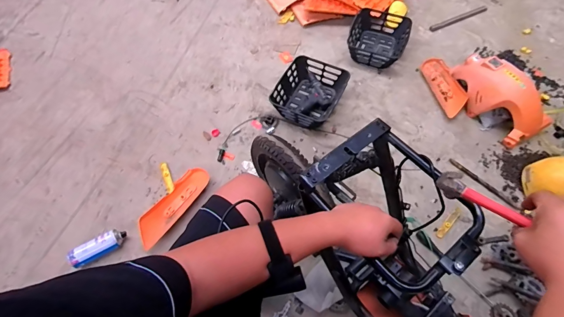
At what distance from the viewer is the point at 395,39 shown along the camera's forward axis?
1.761 metres

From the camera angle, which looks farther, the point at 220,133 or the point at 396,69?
the point at 396,69

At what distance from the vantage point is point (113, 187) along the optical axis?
4.203 ft

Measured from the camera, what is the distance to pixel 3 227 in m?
1.184

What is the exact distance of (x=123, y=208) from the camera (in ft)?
4.064

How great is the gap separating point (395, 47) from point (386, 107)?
1.429 ft

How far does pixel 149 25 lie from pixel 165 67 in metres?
0.422

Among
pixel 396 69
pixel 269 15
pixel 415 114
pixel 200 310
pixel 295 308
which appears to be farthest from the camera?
pixel 269 15

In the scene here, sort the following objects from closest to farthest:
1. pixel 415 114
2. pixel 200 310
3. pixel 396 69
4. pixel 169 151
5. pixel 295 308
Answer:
pixel 200 310
pixel 295 308
pixel 169 151
pixel 415 114
pixel 396 69

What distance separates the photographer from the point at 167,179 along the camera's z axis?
1.295 metres

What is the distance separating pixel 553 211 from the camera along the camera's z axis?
35.1cm

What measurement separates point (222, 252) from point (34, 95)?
63.71 inches

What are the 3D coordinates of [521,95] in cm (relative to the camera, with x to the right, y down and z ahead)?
(99.7, -26.4, 129.9)

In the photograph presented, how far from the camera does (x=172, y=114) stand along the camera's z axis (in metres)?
1.490

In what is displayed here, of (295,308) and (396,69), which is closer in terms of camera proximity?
(295,308)

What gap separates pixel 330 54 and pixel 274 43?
1.093 ft

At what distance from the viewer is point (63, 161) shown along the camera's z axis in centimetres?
132.5

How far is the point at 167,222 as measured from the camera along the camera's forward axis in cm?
119.0

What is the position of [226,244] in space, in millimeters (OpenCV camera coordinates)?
(-74, 116, 420)

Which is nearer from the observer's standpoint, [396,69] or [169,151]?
[169,151]

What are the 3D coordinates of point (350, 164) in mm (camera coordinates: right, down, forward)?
(139, 12, 631)

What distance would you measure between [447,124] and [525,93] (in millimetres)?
310

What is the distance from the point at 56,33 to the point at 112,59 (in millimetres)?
395
